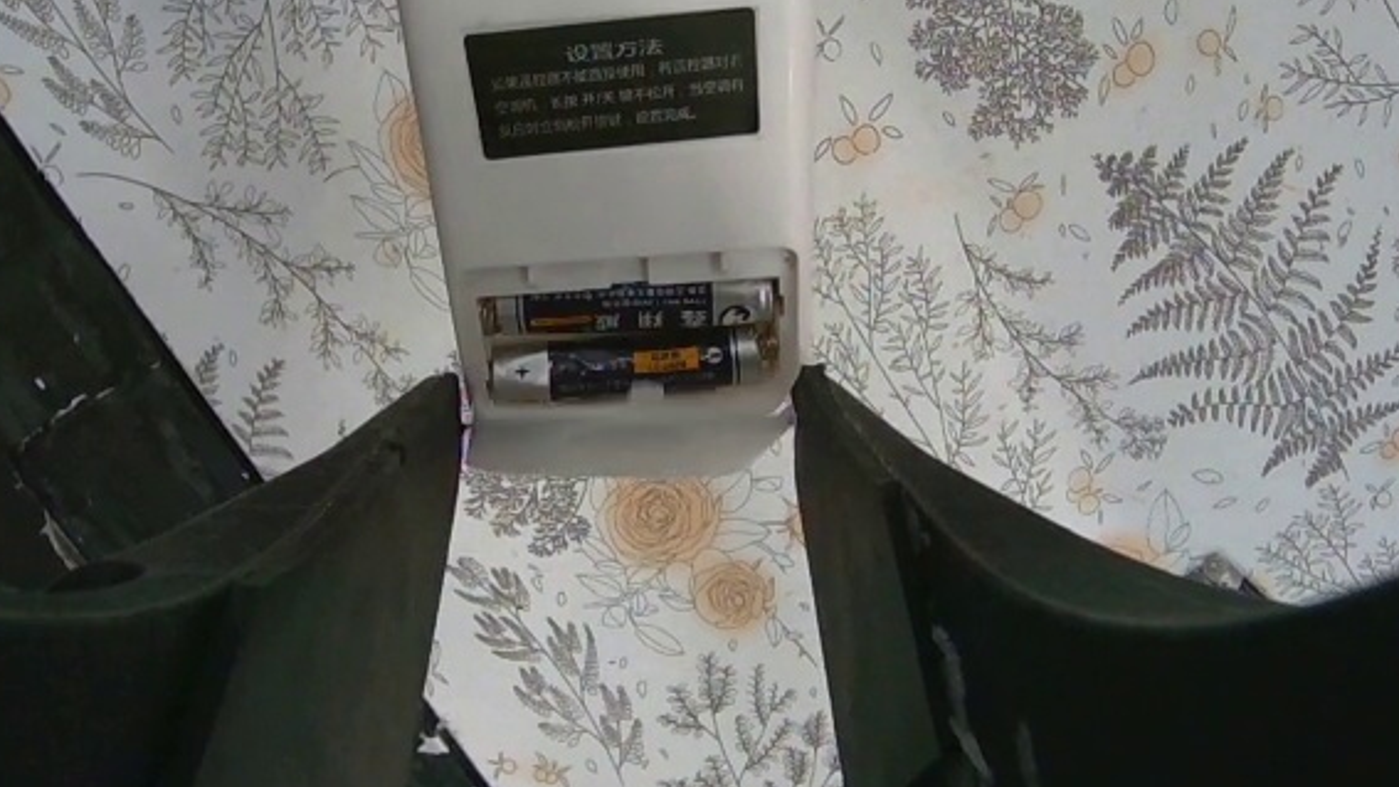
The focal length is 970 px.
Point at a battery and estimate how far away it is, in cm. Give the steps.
Position in the image: (716, 358)
Endpoints: (493, 378), (773, 353)
Size in the image = sqrt((773 - 493)^2 + (378 - 353)^2) = 281 px
True size ≈ 4.3 cm
Distance = focal length * true size / size in the image = 970 * 4.3 / 281 = 14.8 cm
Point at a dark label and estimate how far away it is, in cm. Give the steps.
Position in the image: (667, 77)
Endpoints: (474, 97), (757, 69)
Size in the image = sqrt((757 - 474)^2 + (97 - 69)^2) = 284 px
True size ≈ 3.6 cm
Distance = focal length * true size / size in the image = 970 * 3.6 / 284 = 12.3 cm
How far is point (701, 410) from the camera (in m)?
0.150
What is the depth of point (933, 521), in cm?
8.8
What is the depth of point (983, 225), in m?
0.326
